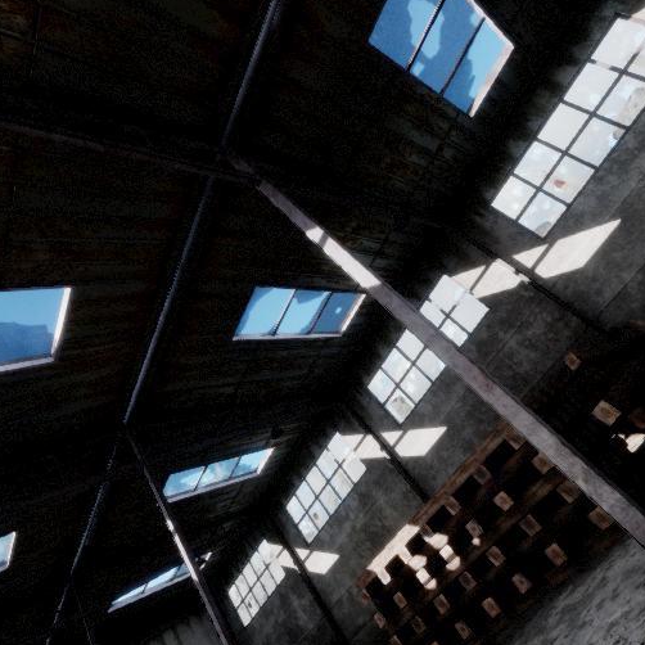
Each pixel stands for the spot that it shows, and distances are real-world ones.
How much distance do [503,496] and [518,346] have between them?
679 cm

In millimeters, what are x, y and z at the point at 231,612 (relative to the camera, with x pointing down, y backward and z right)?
(15561, -23473, -4775)

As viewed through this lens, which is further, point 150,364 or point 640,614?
point 150,364

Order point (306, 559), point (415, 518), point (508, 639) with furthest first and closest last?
1. point (306, 559)
2. point (415, 518)
3. point (508, 639)

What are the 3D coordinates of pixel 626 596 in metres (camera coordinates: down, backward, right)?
(2.70, -4.09, 3.03)

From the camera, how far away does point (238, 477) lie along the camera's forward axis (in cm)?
1799

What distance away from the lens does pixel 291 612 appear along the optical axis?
2005 centimetres

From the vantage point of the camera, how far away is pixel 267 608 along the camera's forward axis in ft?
69.8

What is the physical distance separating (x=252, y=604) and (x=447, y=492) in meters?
57.5

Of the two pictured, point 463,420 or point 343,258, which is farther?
point 463,420

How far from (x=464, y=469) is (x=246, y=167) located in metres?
6.50

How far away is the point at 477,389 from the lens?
4776 mm

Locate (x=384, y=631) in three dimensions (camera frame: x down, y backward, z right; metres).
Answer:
(11.72, -16.31, 2.46)

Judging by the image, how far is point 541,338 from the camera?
455 inches

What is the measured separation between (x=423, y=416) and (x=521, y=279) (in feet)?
18.8

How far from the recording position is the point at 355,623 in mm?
17325

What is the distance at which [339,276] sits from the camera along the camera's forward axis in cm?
1249

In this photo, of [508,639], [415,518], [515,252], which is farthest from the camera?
[515,252]

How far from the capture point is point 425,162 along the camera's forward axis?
11141 millimetres

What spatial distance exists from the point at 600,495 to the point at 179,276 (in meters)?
8.36

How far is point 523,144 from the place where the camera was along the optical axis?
37.5ft

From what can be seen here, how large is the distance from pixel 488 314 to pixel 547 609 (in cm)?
833

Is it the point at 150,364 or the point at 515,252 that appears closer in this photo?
the point at 150,364
